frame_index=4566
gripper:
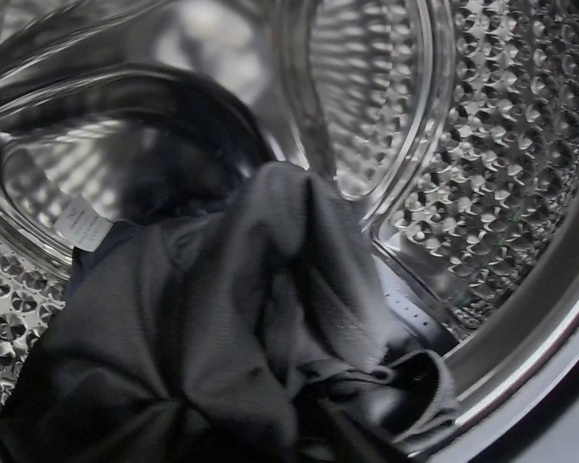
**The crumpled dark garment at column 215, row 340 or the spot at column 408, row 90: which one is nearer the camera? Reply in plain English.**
For the crumpled dark garment at column 215, row 340 versus the spot at column 408, row 90, closer to the camera is the crumpled dark garment at column 215, row 340.

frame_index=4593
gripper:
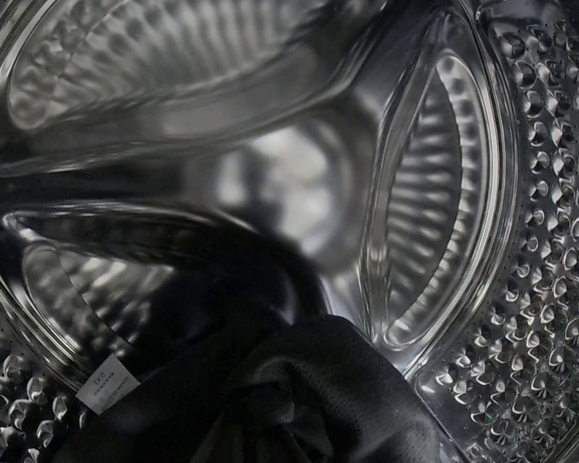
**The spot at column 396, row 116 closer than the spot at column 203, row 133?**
no

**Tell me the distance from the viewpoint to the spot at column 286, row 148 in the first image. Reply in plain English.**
The camera sees the spot at column 286, row 148 in the first image at a depth of 21.4 cm.

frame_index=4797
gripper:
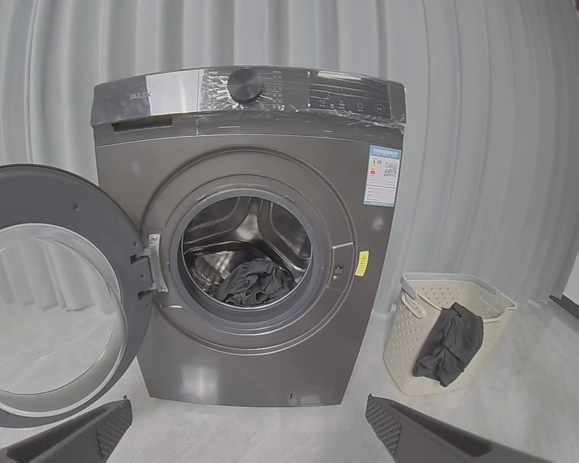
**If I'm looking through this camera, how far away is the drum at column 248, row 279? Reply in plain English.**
The drum at column 248, row 279 has a depth from the camera of 65.4 cm.

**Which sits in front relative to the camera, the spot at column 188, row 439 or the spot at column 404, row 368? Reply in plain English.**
Between the spot at column 188, row 439 and the spot at column 404, row 368, the one that comes first in depth is the spot at column 188, row 439.

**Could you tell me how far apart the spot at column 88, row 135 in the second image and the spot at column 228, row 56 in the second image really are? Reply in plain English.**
The vector from the spot at column 88, row 135 in the second image to the spot at column 228, row 56 in the second image has a length of 9.5 cm.

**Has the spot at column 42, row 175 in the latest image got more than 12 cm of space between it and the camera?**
yes

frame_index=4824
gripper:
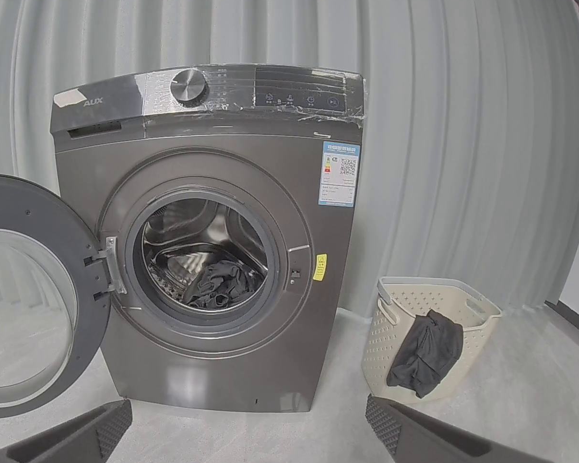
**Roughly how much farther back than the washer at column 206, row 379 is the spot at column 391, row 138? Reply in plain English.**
The camera's distance to the spot at column 391, row 138 is greater than its distance to the washer at column 206, row 379 by 45.8 cm.

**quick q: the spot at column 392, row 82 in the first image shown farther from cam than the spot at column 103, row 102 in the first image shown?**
yes

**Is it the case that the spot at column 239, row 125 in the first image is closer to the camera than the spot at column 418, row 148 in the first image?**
yes

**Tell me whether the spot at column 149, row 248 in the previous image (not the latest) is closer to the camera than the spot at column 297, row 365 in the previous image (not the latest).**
yes

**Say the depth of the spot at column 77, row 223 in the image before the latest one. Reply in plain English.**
The distance from the camera to the spot at column 77, row 223 in the image before the latest one is 29.8 cm.

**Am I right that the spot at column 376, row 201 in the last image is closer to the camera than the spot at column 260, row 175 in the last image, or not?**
no

